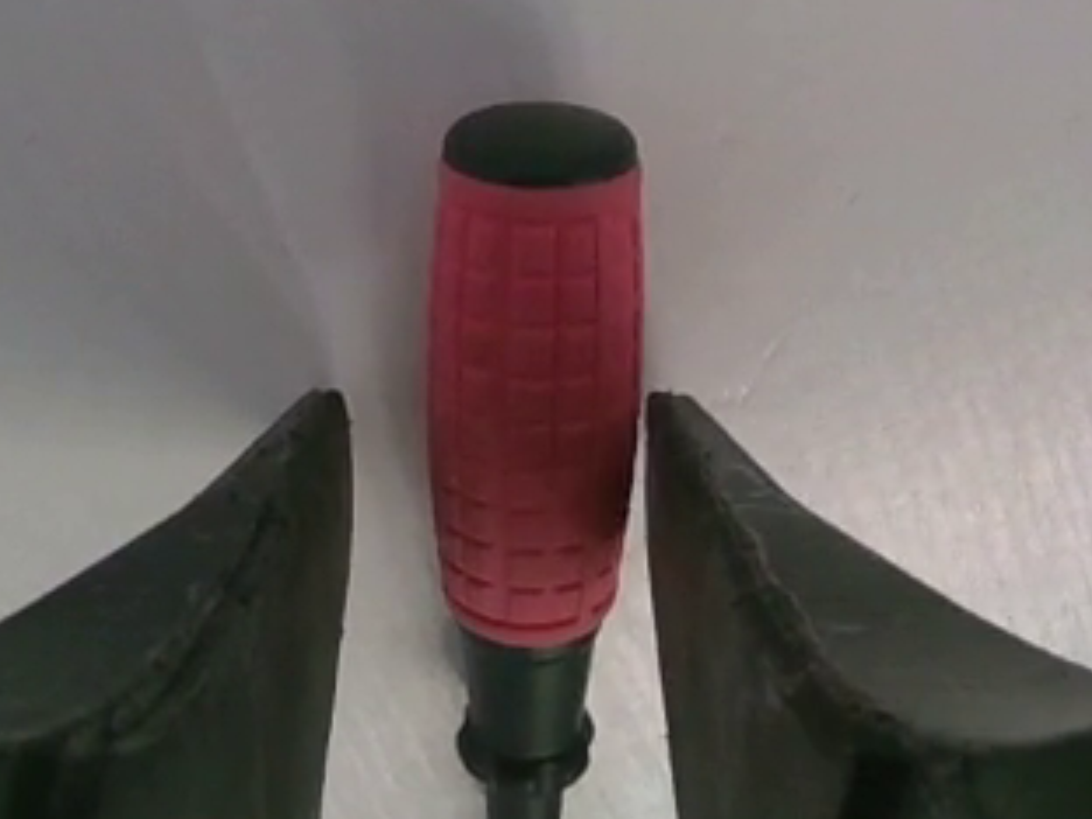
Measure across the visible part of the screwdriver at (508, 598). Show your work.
Real size ≈ 1.8 cm
Endpoints: (446, 598), (614, 598)
Apparent size = 614 - 446 = 168 px
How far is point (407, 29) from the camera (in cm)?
13.3
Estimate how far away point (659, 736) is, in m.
0.17
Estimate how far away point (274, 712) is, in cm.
9.8
